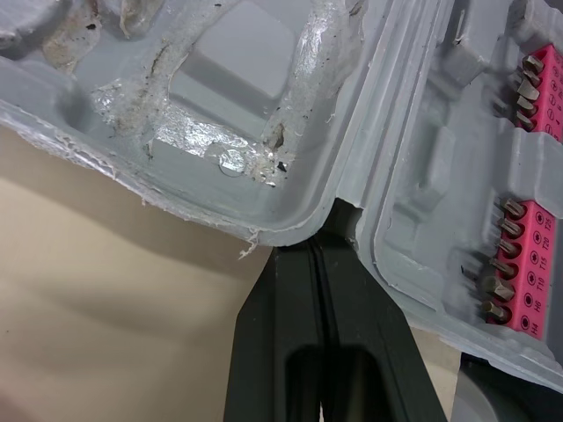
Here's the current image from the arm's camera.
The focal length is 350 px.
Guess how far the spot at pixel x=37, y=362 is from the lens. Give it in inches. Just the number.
3.2
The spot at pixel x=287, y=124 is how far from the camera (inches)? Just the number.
4.1
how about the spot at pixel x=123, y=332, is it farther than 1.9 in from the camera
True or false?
True
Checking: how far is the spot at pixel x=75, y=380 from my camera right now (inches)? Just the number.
3.3
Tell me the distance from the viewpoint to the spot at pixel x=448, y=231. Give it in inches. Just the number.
4.8
